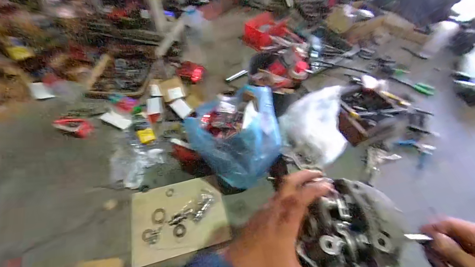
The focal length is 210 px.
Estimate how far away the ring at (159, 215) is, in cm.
69.0
